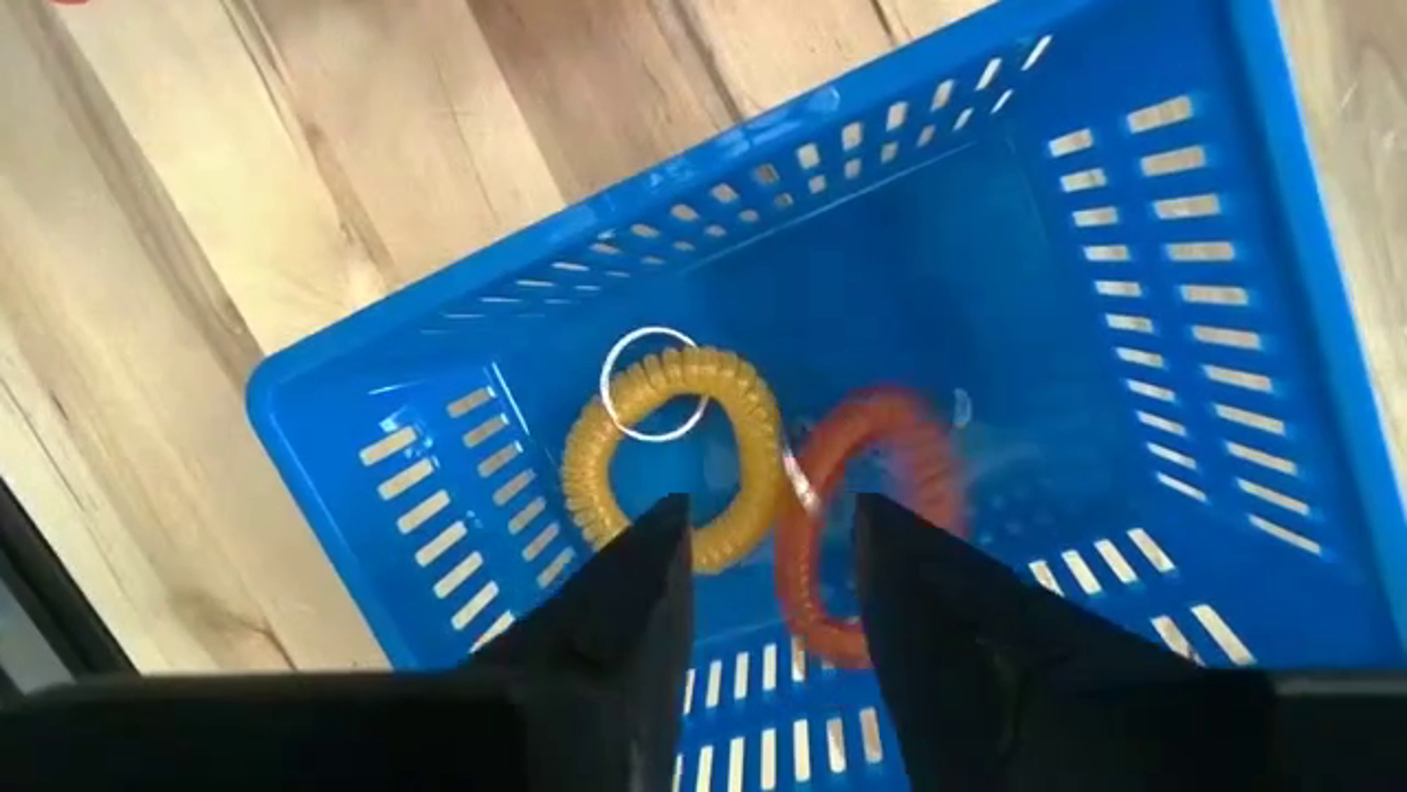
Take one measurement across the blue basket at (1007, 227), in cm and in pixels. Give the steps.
True size ≈ 14.7 cm
Edge pixels: (315, 335), (1352, 332)
Size in the image = √((1352 − 315)² + (335 − 332)²) = 1037 px
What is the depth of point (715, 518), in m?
0.17
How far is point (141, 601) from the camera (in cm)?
20.4
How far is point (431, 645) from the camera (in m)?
0.13
